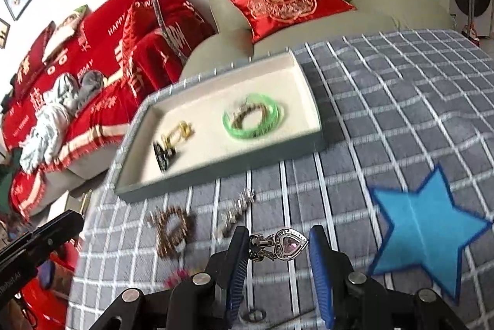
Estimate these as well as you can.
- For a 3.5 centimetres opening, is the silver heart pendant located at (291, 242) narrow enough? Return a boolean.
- true
